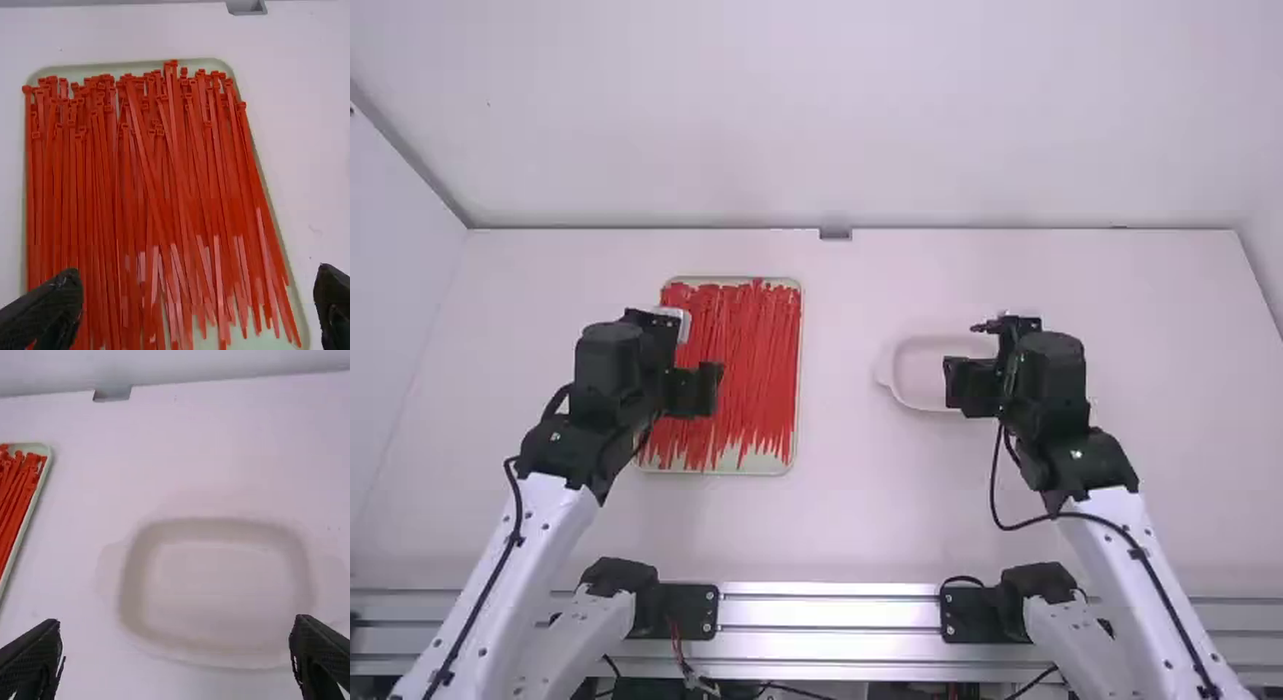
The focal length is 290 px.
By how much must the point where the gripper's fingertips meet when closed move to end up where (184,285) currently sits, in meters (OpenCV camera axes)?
(0.002, 0.073, 0.184)

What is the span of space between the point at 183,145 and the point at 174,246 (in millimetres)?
118

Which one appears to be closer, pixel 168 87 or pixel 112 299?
pixel 112 299

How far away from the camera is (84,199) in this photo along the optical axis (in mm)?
305

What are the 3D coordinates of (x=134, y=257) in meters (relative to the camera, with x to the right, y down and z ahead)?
(-0.040, 0.082, 0.286)

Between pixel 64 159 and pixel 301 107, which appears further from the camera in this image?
pixel 301 107

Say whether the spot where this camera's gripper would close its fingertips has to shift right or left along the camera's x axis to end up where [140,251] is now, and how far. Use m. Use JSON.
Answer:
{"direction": "left", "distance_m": 0.043}

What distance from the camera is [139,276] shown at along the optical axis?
285mm

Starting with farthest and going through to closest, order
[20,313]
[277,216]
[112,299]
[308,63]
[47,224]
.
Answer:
[308,63] → [277,216] → [47,224] → [112,299] → [20,313]

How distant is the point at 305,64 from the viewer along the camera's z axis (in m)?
0.413

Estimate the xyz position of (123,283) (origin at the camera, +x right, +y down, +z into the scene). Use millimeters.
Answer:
(-49, 105, 278)

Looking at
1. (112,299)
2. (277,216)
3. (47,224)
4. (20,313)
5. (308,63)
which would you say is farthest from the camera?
(308,63)

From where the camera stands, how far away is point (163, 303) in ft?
0.901

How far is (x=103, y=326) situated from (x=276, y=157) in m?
0.266

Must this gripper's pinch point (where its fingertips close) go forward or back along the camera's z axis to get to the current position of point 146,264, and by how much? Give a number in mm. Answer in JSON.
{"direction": "forward", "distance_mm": 190}

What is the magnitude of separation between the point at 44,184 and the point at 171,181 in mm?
133

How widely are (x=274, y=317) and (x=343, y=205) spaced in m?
0.159

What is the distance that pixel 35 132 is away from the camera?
32.4 cm

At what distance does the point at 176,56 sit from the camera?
402 mm

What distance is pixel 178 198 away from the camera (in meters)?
0.309

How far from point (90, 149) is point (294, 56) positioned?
1.074ft

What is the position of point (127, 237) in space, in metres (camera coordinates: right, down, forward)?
(-0.048, 0.065, 0.295)

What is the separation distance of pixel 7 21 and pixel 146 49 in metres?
0.191

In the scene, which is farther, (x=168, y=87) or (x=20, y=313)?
(x=168, y=87)

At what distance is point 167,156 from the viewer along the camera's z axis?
1.089 feet

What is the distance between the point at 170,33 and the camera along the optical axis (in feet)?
1.371

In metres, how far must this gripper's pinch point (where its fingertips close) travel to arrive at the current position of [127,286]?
0.205
